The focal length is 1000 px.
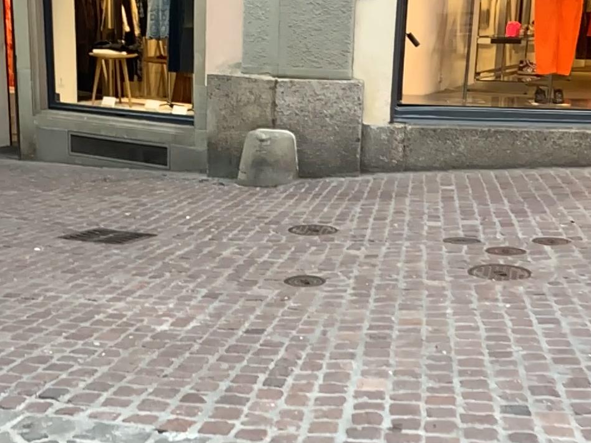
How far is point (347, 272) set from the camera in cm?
495

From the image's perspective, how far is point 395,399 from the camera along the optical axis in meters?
3.27

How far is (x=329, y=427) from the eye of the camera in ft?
10.0

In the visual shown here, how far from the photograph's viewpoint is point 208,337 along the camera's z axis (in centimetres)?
393

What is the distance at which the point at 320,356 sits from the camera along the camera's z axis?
12.1 feet

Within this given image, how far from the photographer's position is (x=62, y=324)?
13.5ft

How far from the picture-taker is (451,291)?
458cm

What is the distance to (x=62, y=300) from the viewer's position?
4.48 metres
